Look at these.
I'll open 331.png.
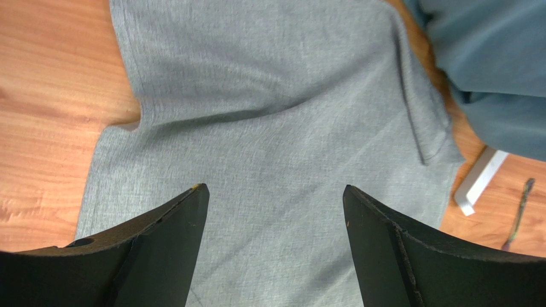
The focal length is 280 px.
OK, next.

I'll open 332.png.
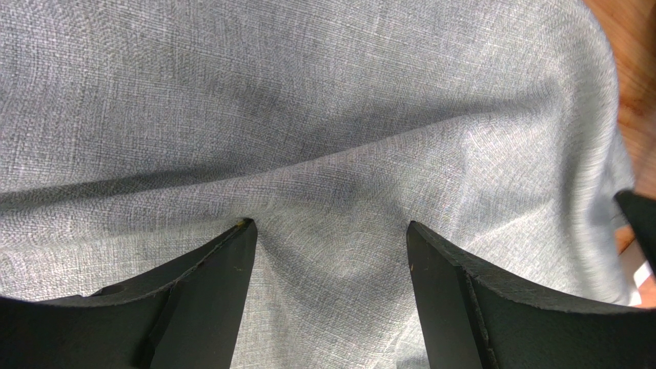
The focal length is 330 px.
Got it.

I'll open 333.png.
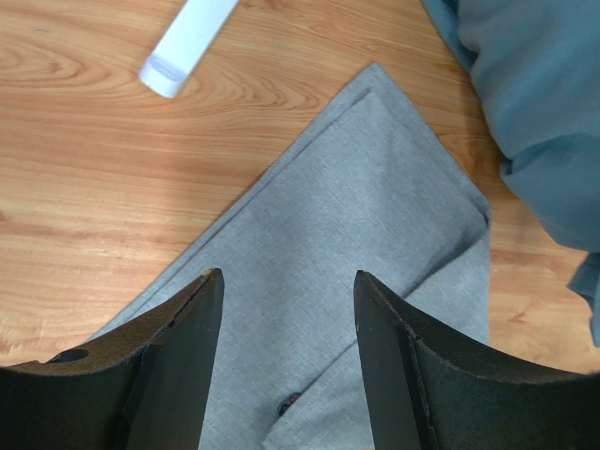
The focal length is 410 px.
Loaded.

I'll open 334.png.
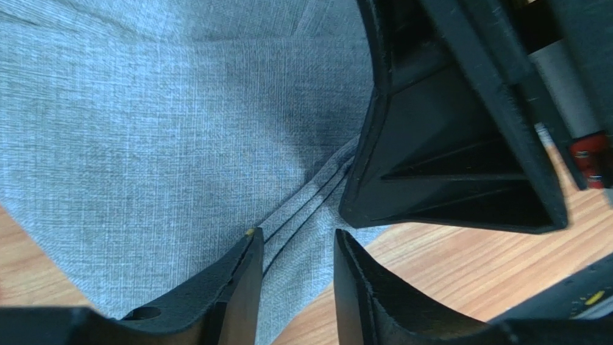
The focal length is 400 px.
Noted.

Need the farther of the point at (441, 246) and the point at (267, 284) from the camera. point at (441, 246)
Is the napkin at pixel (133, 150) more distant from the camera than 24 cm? No
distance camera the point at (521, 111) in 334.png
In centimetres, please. 8.9
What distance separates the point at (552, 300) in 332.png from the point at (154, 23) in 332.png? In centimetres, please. 13.9
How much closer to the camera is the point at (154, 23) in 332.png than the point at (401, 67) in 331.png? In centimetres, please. 25.0
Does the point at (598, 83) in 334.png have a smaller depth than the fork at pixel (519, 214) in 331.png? Yes
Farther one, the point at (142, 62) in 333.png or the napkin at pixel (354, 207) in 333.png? napkin at pixel (354, 207) in 333.png
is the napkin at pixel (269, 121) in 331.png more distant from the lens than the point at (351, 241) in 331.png Yes
